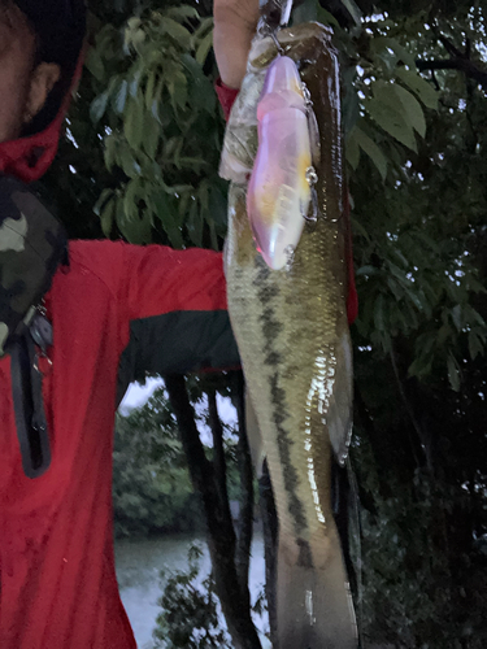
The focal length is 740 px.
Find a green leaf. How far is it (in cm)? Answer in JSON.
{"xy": [391, 121], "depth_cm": 99.6}
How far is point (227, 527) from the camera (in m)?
1.383
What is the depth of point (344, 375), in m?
0.823
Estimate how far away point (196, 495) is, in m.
1.381
